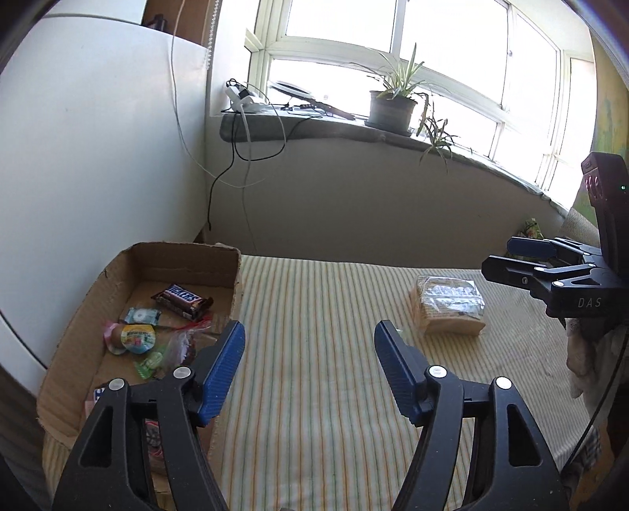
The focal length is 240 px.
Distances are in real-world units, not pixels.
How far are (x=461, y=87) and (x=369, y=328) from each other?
5.295 feet

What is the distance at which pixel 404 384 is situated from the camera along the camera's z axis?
2.88 inches

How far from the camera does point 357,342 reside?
0.867ft

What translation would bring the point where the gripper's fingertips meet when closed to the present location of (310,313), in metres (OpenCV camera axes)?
(0.000, 0.028, 0.162)

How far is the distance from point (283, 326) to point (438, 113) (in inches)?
60.87

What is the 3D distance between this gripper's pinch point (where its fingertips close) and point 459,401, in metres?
0.089

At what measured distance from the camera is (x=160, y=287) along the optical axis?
28.2 centimetres

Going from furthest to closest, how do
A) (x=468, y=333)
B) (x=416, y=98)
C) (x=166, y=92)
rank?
(x=416, y=98) > (x=166, y=92) > (x=468, y=333)

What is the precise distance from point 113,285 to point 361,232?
0.637 m

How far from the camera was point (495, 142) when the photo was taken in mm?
1175

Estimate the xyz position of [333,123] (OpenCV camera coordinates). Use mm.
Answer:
(61, -351, 544)

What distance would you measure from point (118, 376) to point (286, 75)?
4.662 ft

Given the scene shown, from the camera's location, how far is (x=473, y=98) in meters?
1.017

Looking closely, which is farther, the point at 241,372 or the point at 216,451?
the point at 241,372

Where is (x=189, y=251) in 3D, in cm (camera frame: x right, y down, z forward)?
(-15.0, -1.3, 27.5)

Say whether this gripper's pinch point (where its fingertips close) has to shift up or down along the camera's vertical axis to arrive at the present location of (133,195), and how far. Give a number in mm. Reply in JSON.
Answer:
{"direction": "up", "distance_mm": 142}

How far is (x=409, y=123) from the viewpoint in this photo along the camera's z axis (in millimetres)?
573

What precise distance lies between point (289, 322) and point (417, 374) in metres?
0.218

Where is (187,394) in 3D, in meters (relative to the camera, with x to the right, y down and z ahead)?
(-0.042, 0.045, 0.065)

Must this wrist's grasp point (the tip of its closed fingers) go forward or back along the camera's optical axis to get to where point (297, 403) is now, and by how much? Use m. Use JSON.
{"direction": "forward", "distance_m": 0.069}

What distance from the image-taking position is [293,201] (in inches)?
25.39

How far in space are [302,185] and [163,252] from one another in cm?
43.3

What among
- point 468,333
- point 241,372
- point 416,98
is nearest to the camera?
point 241,372

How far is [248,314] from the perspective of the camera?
0.279 meters

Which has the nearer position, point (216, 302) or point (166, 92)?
point (216, 302)

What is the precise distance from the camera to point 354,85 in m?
1.066

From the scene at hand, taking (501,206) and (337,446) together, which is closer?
(337,446)
